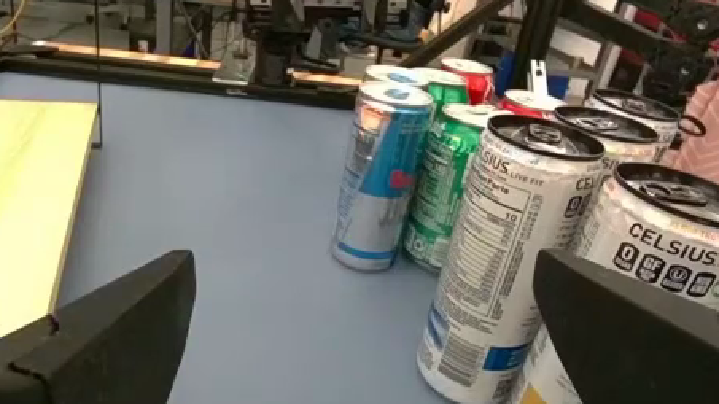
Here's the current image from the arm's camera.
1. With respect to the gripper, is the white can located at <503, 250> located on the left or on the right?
From what I can see, right.
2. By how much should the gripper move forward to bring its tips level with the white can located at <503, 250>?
Approx. 0.120 meters.
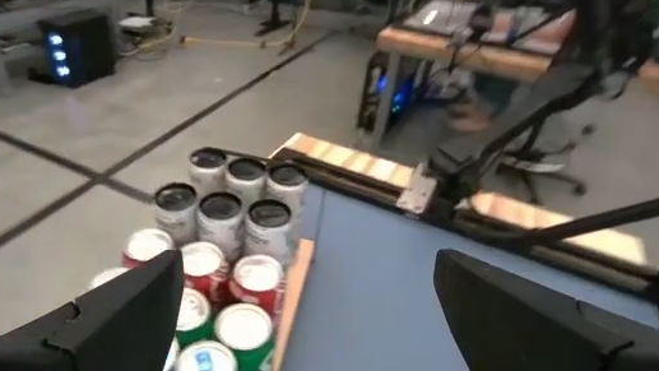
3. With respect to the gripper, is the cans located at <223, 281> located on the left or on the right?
From what I can see, left.
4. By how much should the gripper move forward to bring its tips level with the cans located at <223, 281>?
Approx. 0.316 meters.
